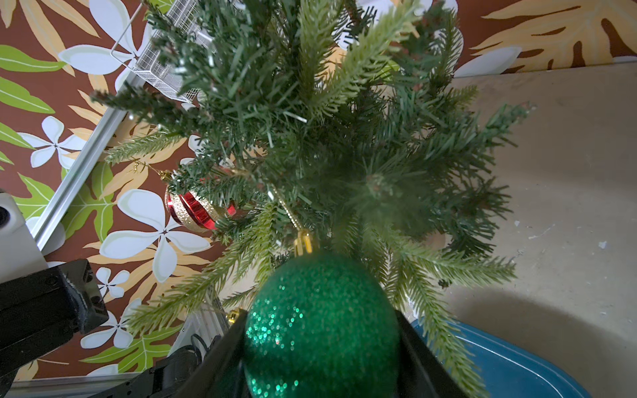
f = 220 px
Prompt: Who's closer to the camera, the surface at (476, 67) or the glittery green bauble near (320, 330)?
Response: The glittery green bauble near (320, 330)

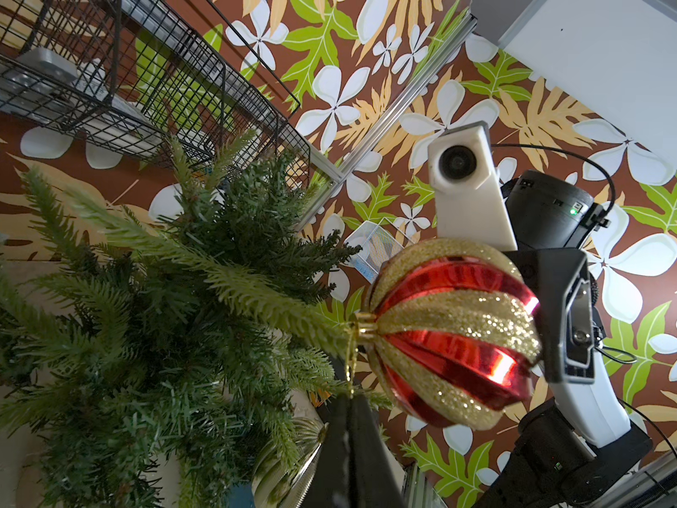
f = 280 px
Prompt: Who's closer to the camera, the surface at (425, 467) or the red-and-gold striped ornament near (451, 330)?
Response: The red-and-gold striped ornament near (451, 330)

